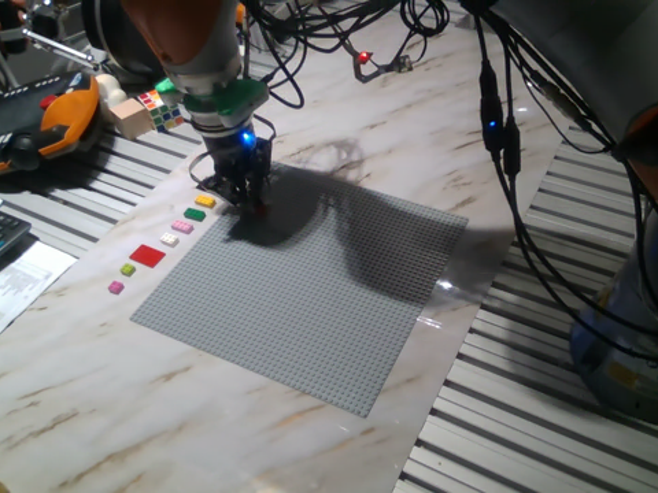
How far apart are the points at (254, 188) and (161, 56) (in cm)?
28.1
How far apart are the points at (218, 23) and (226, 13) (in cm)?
1.7
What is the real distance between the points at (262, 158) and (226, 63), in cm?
21.6
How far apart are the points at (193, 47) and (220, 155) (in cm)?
18.3
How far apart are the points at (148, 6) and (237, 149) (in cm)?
24.1
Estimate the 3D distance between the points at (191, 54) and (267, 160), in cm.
25.9
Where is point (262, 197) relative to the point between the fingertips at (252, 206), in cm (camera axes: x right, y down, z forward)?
1.7, -1.3, -0.6
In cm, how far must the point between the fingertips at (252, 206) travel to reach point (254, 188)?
3.3
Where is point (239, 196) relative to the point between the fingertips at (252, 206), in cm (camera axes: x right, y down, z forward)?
-1.1, -1.2, -5.2
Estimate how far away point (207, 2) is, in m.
0.73
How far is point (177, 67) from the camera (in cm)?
79.0
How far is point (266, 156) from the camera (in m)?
1.00
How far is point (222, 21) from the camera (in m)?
0.77
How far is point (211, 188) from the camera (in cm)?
92.8
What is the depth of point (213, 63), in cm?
79.2
